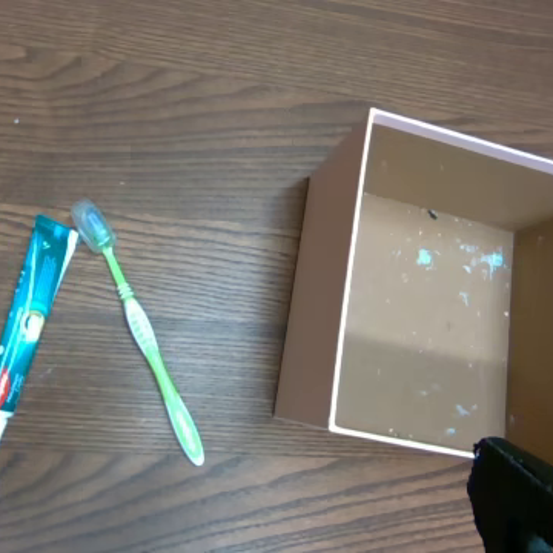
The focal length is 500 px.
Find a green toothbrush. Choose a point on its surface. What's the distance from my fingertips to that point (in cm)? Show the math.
Where the fingertips would meet: pixel (225, 455), depth ≈ 9.5 cm
Green toothbrush: pixel (94, 229), depth ≈ 32.4 cm
Forward = object depth − fingertip depth = 32.4 − 9.5 = 22.9 cm
Right of the fingertips ≈ -8.7 cm
Down from the fingertips ≈ -6.6 cm
Distance = √(forward² + right² + down²) = √(22.9² + (-8.7)² + (-6.6)²) = 25.4 cm
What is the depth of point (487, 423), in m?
0.374
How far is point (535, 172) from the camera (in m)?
0.318
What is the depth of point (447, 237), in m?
0.400
